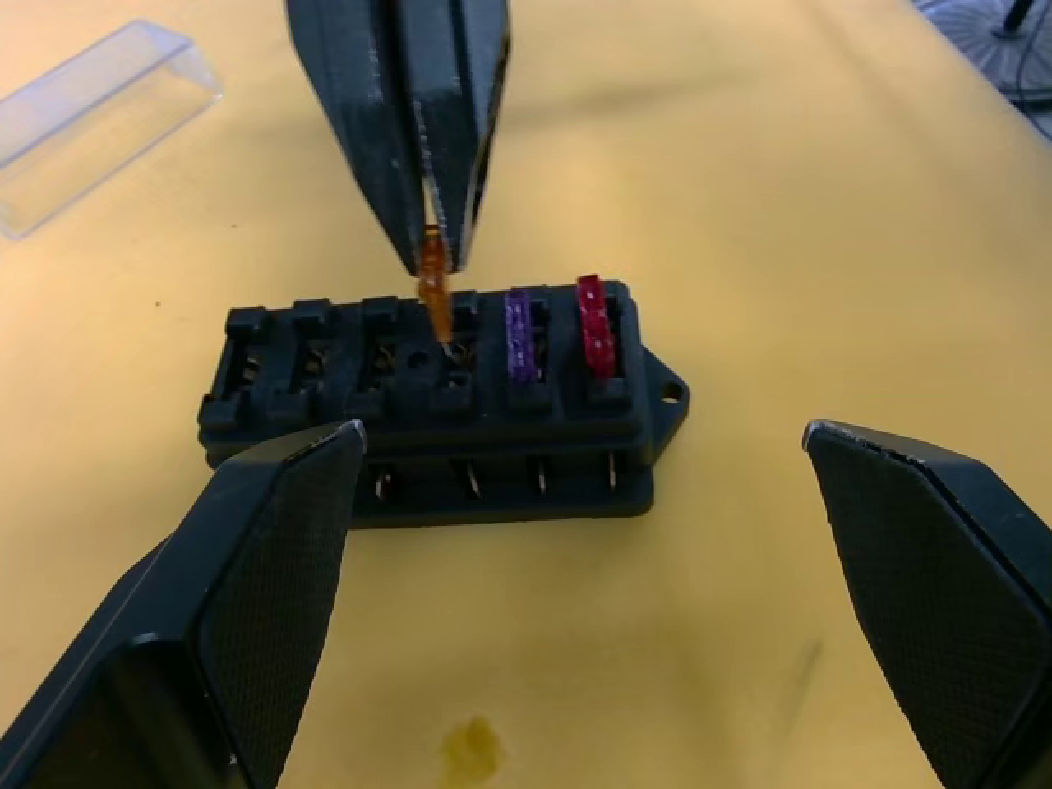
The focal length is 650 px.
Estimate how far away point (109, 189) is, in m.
0.222
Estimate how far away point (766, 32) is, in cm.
22.7
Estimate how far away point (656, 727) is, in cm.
11.3
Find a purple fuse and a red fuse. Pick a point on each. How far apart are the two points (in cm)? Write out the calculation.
Purple fuse: at (516, 299), depth ≈ 13.0 cm
Red fuse: at (597, 336), depth ≈ 12.0 cm
Gap in the image plane ≈ 1.7 cm
Depth gap = 13.0 − 12.0 = 1.0 cm
Distance = √(gap in the image plane² + depth gap²) = √(1.7² + 1.0²) = 2.0 cm
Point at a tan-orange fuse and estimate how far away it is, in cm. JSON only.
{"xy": [433, 291], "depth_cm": 11.8}
